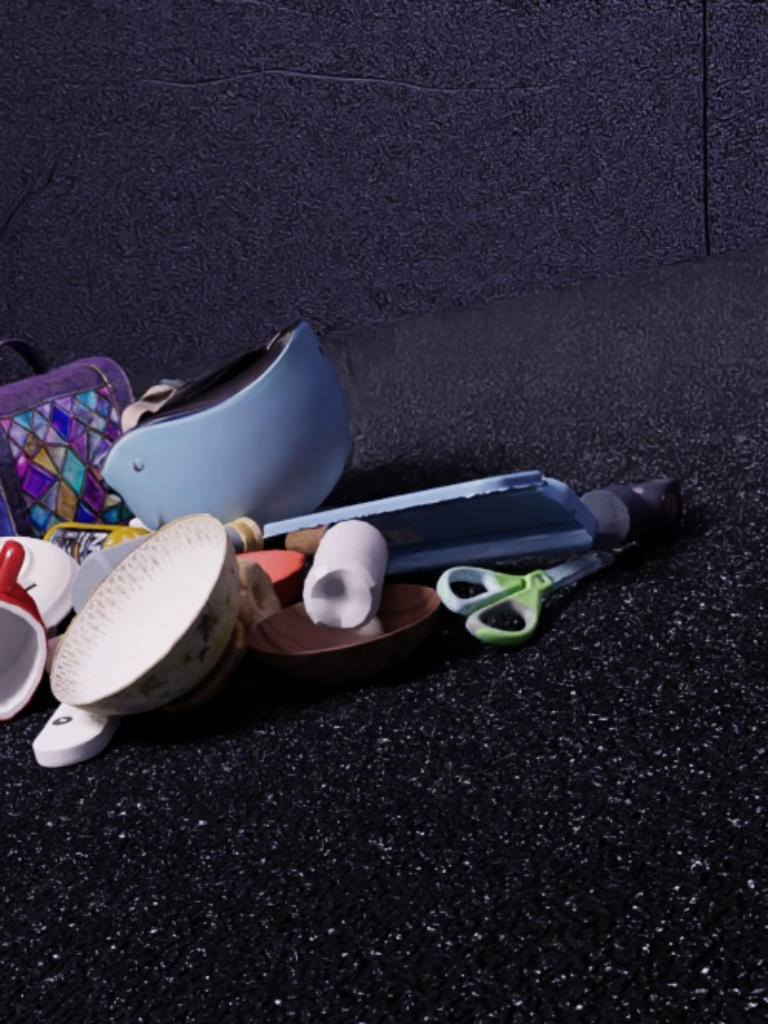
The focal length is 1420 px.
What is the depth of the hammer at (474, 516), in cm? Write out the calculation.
Edges: (269, 544), (681, 499)
Physical size across the line of sight ≈ 30.9 cm
Size in pixels = √((681 − 269)² + (544 − 499)²) = 414 px
Distance = focal length × physical size / size in pixels = 1420 × 30.9 / 414 = 106.0 cm
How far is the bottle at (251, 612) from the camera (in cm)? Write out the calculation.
Edges: (51, 658), (266, 571)
Physical size across the line of sight ≈ 15.5 cm
Size in pixels = √((266 − 51)² + (658 − 571)²) = 232 px
Distance = focal length × physical size / size in pixels = 1420 × 15.5 / 232 = 94.9 cm
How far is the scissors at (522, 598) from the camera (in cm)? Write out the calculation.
Edges: (437, 582), (612, 563)
Physical size across the line of sight ≈ 10.9 cm
Size in pixels = √((612 − 437)² + (582 − 563)²) = 176 px
Distance = focal length × physical size / size in pixels = 1420 × 10.9 / 176 = 87.9 cm
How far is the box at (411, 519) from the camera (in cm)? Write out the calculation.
Edges: (268, 540), (583, 502)
Physical size across the line of sight ≈ 21.3 cm
Size in pixels = √((583 − 268)² + (540 − 502)²) = 317 px
Distance = focal length × physical size / size in pixels = 1420 × 21.3 / 317 = 95.4 cm
